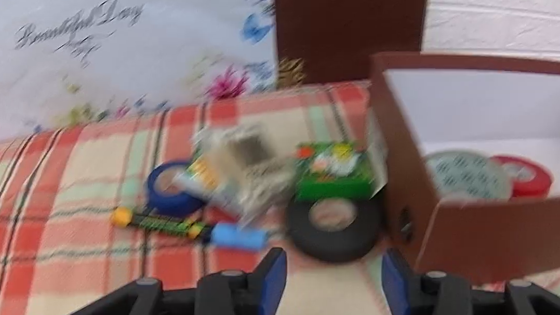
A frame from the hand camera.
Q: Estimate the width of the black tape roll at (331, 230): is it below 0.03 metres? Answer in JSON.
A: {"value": false}
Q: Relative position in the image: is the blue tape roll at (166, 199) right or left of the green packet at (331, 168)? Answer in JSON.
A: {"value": "left"}
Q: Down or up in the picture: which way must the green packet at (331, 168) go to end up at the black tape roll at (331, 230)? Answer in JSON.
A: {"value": "down"}
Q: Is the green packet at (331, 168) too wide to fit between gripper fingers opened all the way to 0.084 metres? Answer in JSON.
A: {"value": false}
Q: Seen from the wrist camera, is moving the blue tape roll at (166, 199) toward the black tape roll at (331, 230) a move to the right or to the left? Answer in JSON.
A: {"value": "right"}
